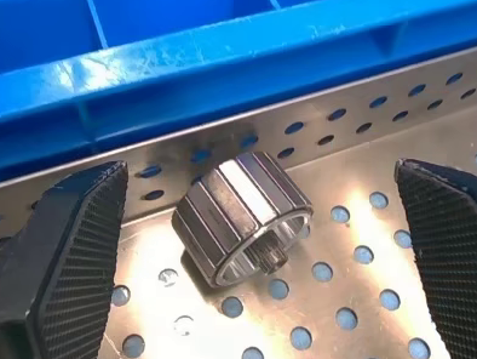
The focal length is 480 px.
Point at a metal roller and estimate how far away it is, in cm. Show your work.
Location: (240, 218)
Endpoints: (192, 259), (293, 183)
Size in pixels = sqrt((293 - 192)**2 + (259 - 183)**2) = 126 px
Actual size ~ 3.6 cm
Distance = focal length * actual size / size in pixels = 480 * 3.6 / 126 = 13.7 cm
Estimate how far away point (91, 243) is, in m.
0.08
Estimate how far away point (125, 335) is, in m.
0.14
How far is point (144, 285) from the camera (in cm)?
14.9
